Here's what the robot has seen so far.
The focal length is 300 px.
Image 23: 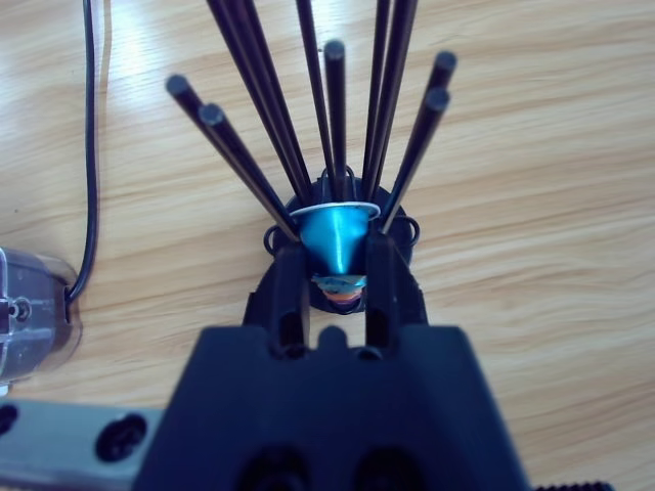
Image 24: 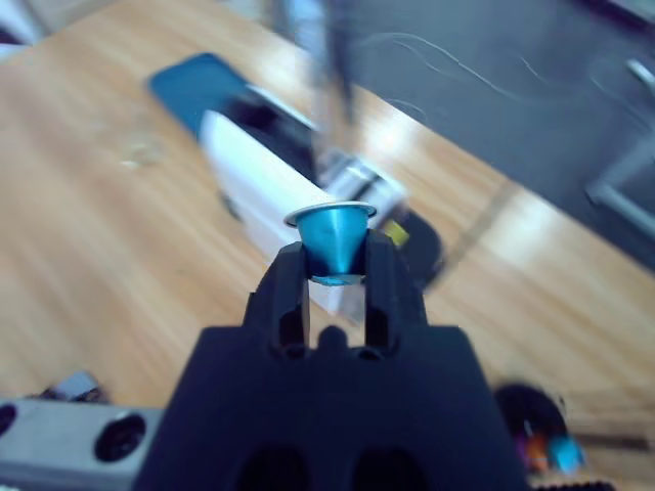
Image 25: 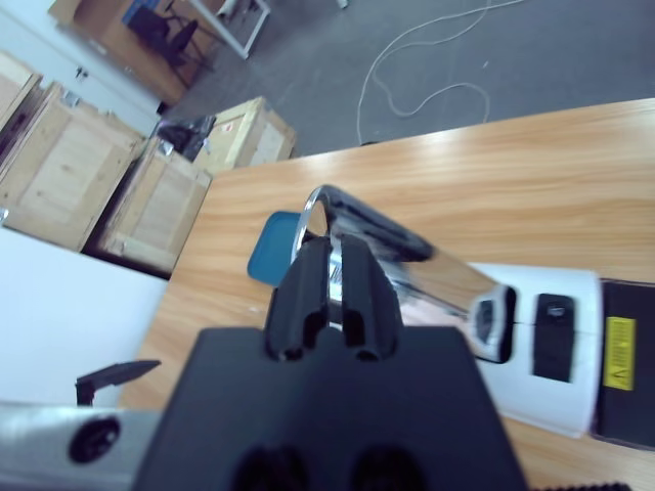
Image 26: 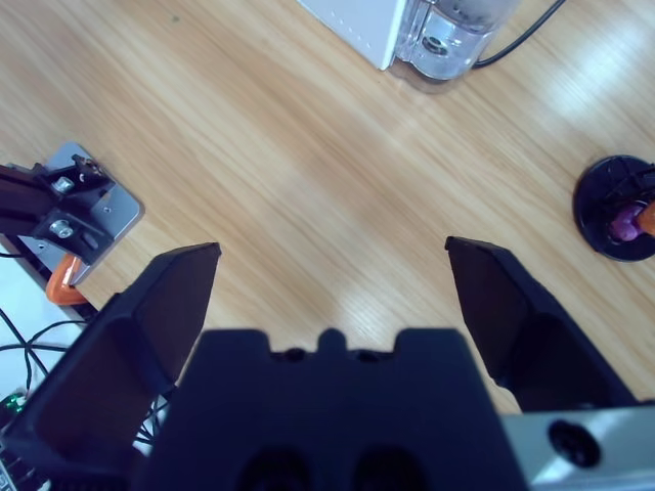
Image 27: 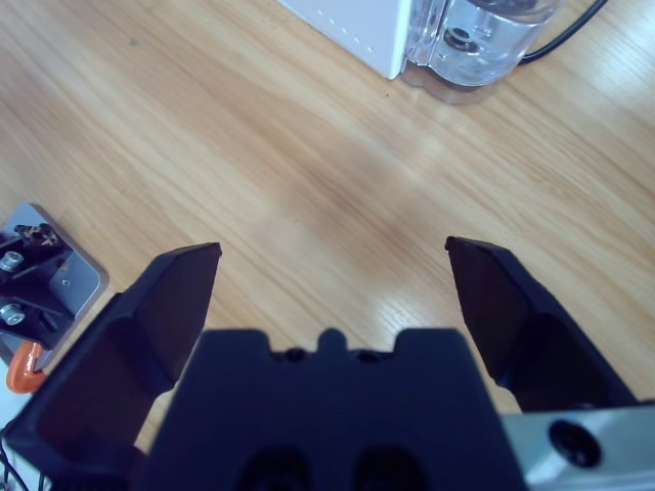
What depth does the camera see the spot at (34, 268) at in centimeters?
~23.6 centimetres.
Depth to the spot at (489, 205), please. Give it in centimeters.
~22.9 centimetres.
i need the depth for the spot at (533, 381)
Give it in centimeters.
~7.7 centimetres.
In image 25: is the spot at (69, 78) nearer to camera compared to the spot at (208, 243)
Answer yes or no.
No.
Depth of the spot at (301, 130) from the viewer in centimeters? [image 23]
~26.1 centimetres.
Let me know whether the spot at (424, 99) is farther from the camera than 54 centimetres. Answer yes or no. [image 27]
No.
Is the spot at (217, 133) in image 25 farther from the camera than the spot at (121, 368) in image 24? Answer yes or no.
Yes.
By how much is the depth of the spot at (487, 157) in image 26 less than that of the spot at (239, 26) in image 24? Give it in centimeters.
40.1 centimetres.
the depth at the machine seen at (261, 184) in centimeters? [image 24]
~30.0 centimetres.
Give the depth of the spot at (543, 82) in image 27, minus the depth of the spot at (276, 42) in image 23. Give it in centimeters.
-4.9 centimetres.
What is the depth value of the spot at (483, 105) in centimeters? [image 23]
~26.0 centimetres.
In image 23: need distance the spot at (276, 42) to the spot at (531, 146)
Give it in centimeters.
~24.2 centimetres.
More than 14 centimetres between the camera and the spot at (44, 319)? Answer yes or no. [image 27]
Yes.
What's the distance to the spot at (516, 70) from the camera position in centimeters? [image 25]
~138.2 centimetres.
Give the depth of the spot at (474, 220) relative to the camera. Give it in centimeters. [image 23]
~24.6 centimetres.
